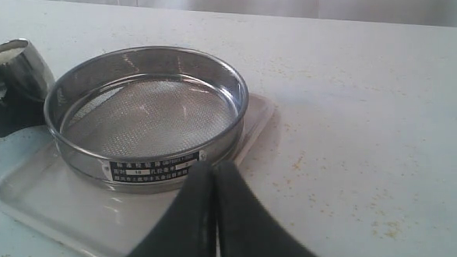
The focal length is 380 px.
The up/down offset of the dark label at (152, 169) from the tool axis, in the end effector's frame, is 0.10 m down.
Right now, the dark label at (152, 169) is 0.21 m from the gripper tips.
